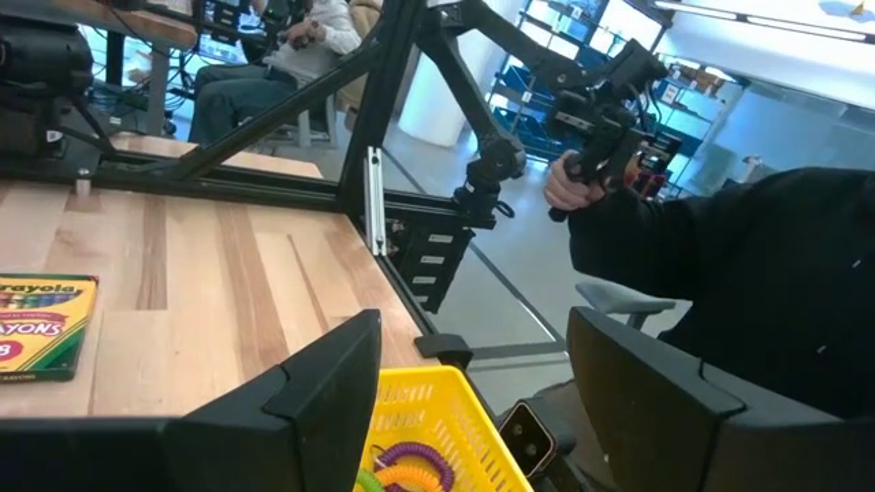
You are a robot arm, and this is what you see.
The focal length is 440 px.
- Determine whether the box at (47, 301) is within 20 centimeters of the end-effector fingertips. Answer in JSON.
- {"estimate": false}
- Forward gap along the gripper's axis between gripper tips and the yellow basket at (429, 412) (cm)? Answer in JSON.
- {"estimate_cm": 18.5}
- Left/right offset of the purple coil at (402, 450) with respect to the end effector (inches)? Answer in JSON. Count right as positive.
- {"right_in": -1.5}
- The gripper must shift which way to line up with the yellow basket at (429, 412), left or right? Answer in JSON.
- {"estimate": "left"}
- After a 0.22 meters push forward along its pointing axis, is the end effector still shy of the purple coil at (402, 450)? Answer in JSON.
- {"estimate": false}
